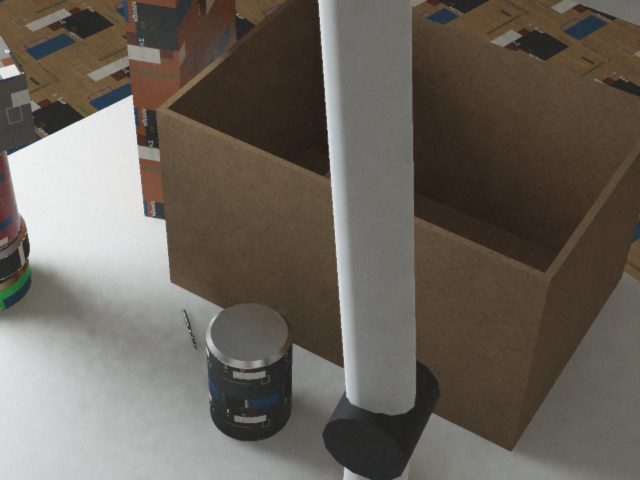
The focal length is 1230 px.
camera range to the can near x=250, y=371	103 cm.
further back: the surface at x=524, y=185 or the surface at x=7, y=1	The surface at x=7, y=1.
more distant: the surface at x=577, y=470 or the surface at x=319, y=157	The surface at x=319, y=157.
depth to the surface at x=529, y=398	107 cm.
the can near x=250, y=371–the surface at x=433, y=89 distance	38 cm.
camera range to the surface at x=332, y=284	110 cm.
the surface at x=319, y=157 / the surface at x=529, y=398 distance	42 cm.
